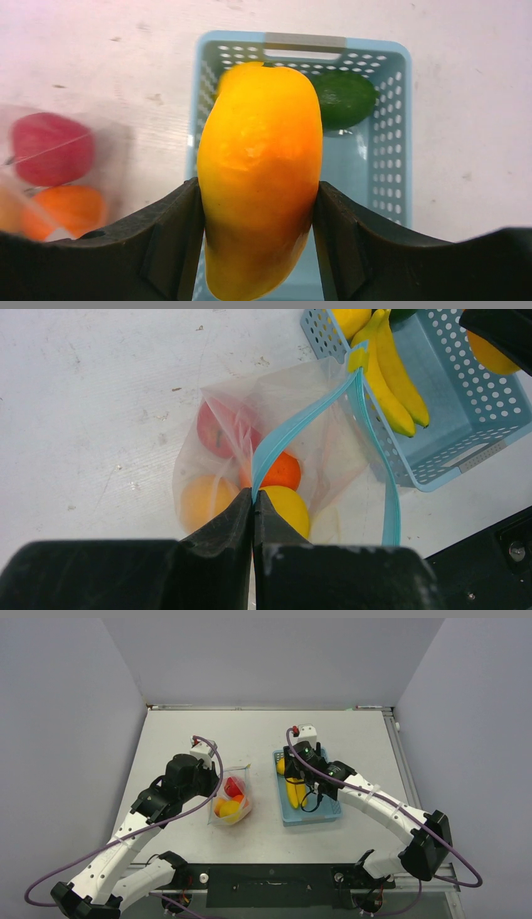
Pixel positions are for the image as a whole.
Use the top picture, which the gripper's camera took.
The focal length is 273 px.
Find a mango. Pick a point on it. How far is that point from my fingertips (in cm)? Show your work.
Where the fingertips would meet: pixel (258, 183), depth: about 14.9 cm
Mango: pixel (260, 163), depth: about 10.3 cm
Forward = object depth - fingertip depth = 10.3 - 14.9 = -4.6 cm
Right of the fingertips: about 0.2 cm
Down from the fingertips: about -1.3 cm
Distance = sqrt(forward^2 + right^2 + down^2) = sqrt((-4.6)^2 + 0.2^2 + (-1.3)^2) = 4.8 cm
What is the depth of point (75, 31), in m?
0.35
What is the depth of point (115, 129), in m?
0.34
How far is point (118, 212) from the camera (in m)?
0.33
